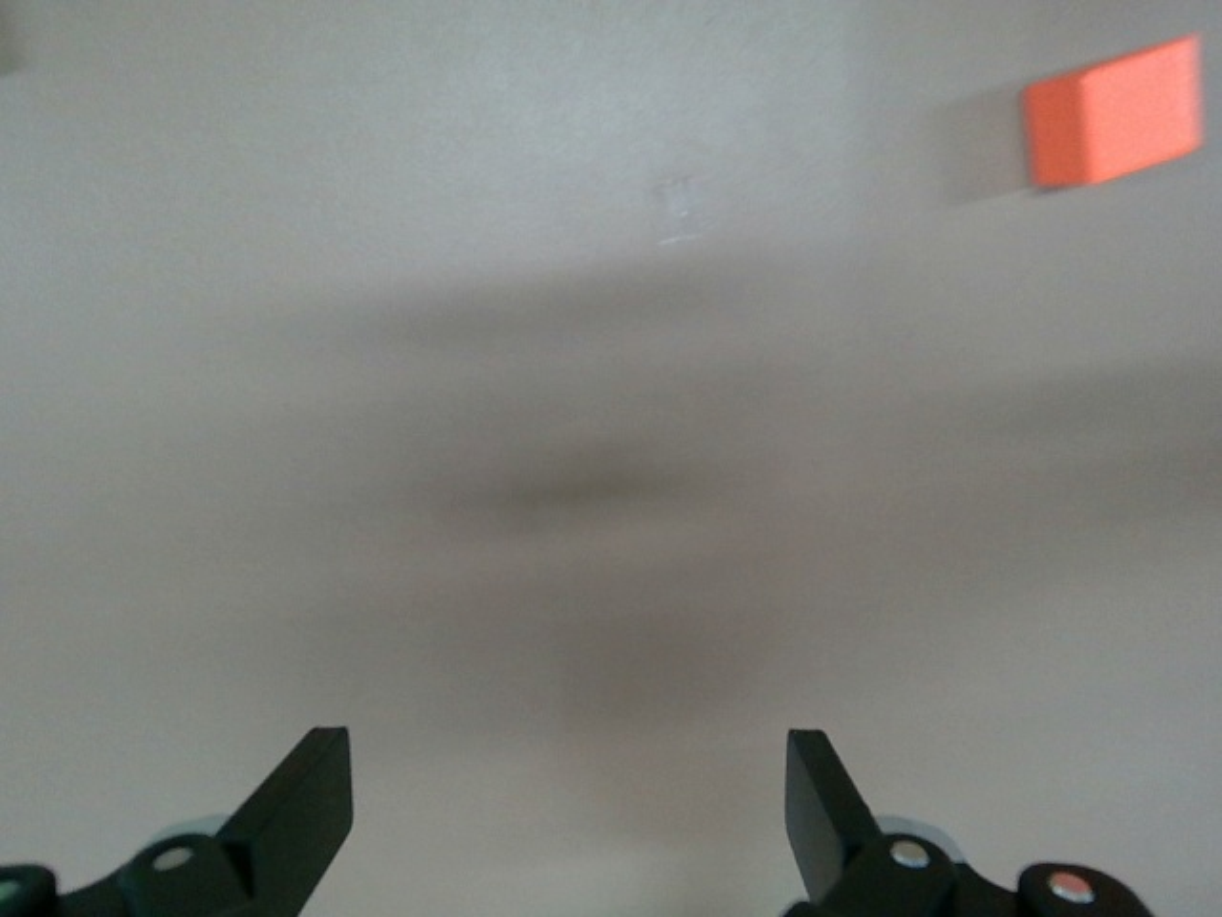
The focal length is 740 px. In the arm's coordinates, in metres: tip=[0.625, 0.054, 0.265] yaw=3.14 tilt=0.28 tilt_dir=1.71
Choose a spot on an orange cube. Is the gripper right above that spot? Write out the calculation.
Orange cube: pixel (1110, 119)
Spot straight below the gripper: (577, 404)
Gap right in the image ~ 0.247 m
Gap up in the image ~ 0.140 m
Image right, in the arm's axes = (cos(yaw), sin(yaw)) = (cos(3.14), sin(3.14)) = (-1.000, 0.002)
Image up, in the arm's axes = (-sin(yaw), cos(yaw)) = (-0.002, -1.000)
Move = gap right * image right + gap up * image up = 0.247 * (-1.000, 0.002) + 0.140 * (-0.002, -1.000) = (-0.247, -0.140) m
Goal = tip + move = (0.625, 0.054) + (-0.247, -0.140) = (0.378, -0.086) m
Length of the move = sqrt((-0.247)**2 + (-0.140)**2) = 0.284 m
Lined up (within 0.02 m)? 0.284 >= 0.02, so no
